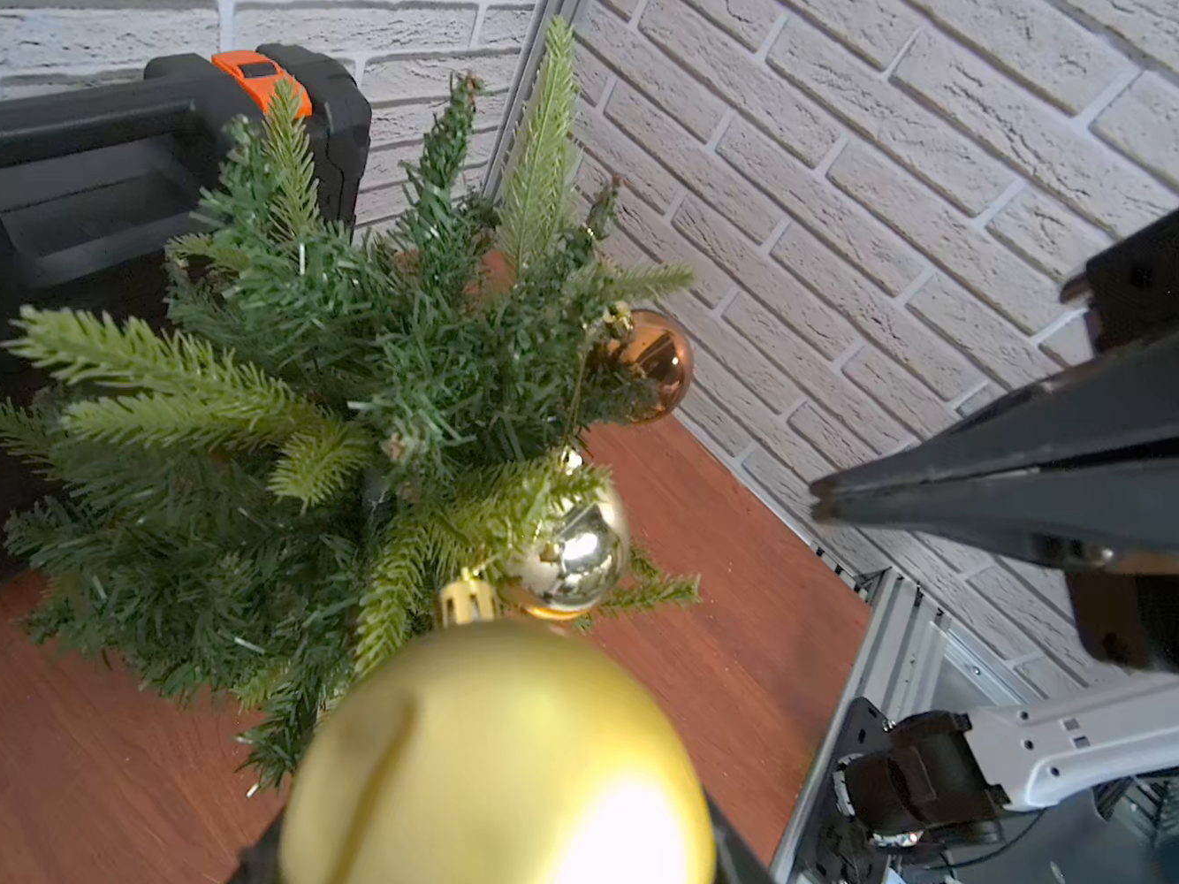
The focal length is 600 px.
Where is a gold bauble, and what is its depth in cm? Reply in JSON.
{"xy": [499, 837], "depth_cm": 6.4}
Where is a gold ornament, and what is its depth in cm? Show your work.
Position in the image: (658, 347)
Opposite edges: (637, 309), (672, 411)
Size in pixels = sqrt((672 - 637)^2 + (411 - 309)^2) = 108 px
Actual size ≈ 4.3 cm
Depth = focal length * actual size / size in pixels = 600 * 4.3 / 108 = 23.9 cm
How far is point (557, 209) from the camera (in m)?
0.26
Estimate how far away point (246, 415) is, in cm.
16.9
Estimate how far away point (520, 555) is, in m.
0.20
